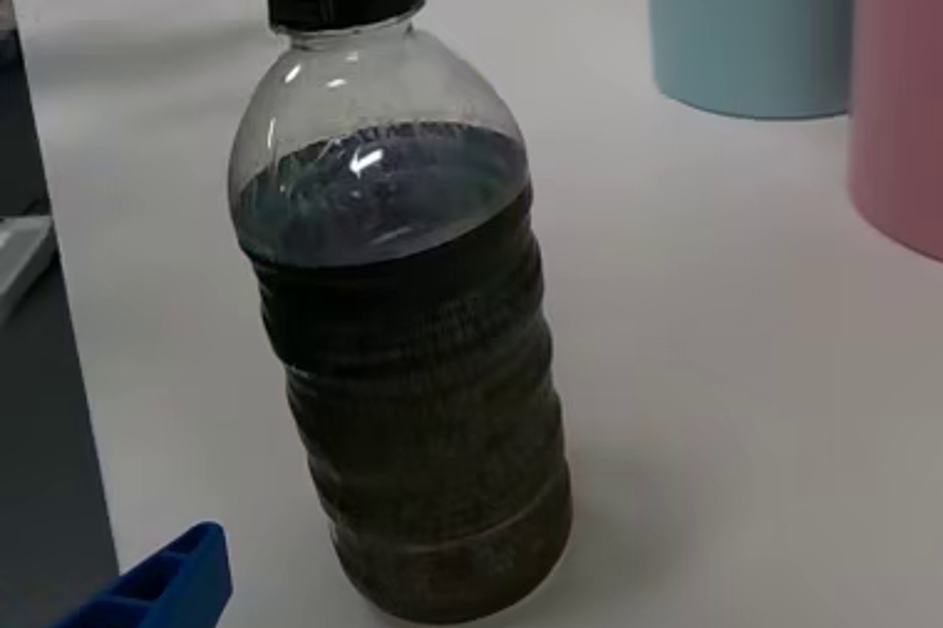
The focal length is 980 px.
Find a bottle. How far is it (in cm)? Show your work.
Location: (383, 217)
Edges: (259, 284), (533, 233)
Size in pixels = √((533 - 259)² + (284 - 233)²) = 279 px
Physical size ≈ 6.2 cm
Depth = focal length · physical size / size in pixels = 980 · 6.2 / 279 = 21.8 cm
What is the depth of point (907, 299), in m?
0.37
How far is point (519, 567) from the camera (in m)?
0.26
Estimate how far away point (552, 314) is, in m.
0.38
